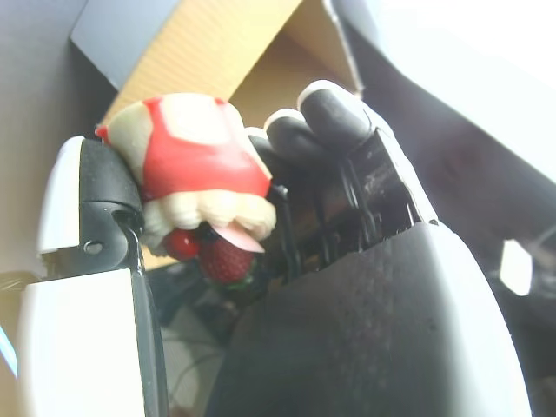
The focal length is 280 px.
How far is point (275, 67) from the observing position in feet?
1.24

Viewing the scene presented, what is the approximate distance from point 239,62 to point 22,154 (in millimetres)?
259

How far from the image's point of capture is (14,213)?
31.2cm

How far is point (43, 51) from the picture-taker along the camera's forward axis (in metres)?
0.23

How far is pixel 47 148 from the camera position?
0.29 m

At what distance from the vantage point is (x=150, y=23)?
0.20 metres

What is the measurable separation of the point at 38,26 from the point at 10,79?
0.05 metres

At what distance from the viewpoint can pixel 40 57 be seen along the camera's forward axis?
0.751ft

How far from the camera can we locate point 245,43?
16.3 centimetres

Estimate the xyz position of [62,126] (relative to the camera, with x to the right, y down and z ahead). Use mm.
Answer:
(-236, -96, 283)

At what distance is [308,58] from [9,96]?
0.992 feet

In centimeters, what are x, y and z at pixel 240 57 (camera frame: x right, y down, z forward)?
(-3.3, -9.6, 16.7)

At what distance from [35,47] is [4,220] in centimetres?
19.9

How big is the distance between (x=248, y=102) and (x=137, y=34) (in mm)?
195

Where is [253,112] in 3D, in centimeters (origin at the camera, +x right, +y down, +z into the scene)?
(-6.0, -14.9, 39.0)

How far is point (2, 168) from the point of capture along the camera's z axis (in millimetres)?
269

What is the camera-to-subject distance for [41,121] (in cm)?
26.5
